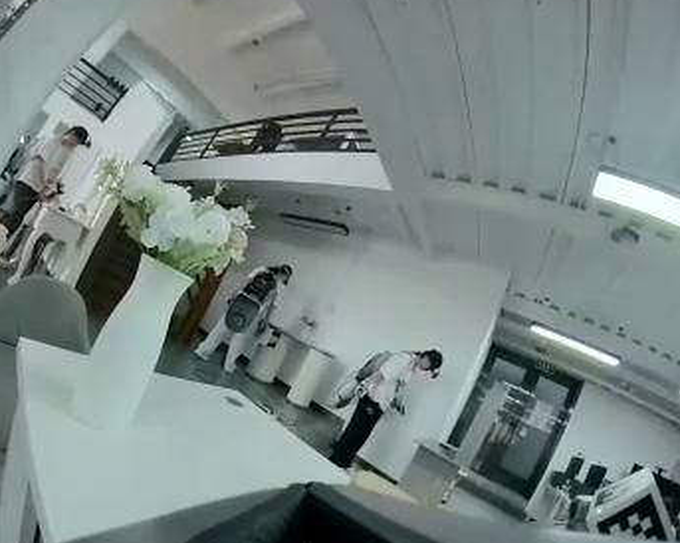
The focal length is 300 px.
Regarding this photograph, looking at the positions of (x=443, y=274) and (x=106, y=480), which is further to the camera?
(x=443, y=274)

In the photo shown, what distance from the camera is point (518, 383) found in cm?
425.2

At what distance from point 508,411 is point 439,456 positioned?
3069 millimetres

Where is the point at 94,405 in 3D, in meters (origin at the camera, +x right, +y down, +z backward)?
(-0.312, 0.158, -0.278)

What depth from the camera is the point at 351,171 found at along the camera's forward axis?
3.233 metres

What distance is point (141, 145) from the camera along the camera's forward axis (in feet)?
8.146

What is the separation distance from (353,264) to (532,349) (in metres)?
3.152

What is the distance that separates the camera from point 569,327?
342.1 cm

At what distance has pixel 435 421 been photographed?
2.915 metres

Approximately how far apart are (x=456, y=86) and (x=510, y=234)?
1599 mm

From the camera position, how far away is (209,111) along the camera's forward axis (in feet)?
19.982

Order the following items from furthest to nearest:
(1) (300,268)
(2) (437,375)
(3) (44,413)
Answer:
(1) (300,268) > (2) (437,375) > (3) (44,413)

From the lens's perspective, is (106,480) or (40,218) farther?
(40,218)

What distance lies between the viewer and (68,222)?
203.7 centimetres

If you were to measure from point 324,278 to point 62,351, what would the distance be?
3.757 meters

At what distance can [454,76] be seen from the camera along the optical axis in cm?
179.3

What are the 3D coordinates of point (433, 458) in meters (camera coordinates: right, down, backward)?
(0.744, 1.372, -1.944)

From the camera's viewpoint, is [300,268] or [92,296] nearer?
[92,296]

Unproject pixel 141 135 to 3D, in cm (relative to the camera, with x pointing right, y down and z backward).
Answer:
(-191.3, -145.7, -259.7)

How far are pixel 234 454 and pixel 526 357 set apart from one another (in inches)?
204.41

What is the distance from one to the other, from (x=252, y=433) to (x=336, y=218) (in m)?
3.974

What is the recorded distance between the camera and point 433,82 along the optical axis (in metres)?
1.910

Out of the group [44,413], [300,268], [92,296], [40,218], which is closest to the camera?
[44,413]
